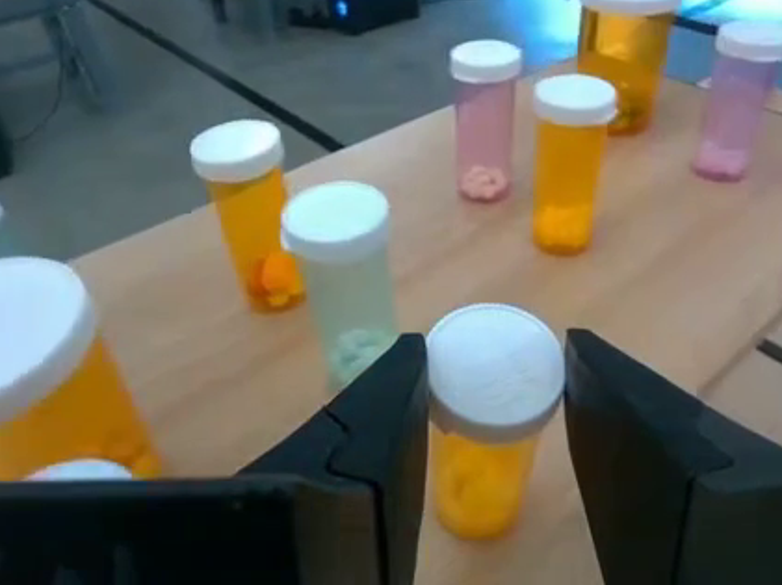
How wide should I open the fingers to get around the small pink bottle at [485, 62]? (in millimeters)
22 mm

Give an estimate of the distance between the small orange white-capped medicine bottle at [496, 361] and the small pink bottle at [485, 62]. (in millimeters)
144 mm

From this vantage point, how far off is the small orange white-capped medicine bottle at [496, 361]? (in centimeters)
10.7 cm

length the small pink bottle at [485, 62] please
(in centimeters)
6.4 cm

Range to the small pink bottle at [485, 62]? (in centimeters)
22.0 cm

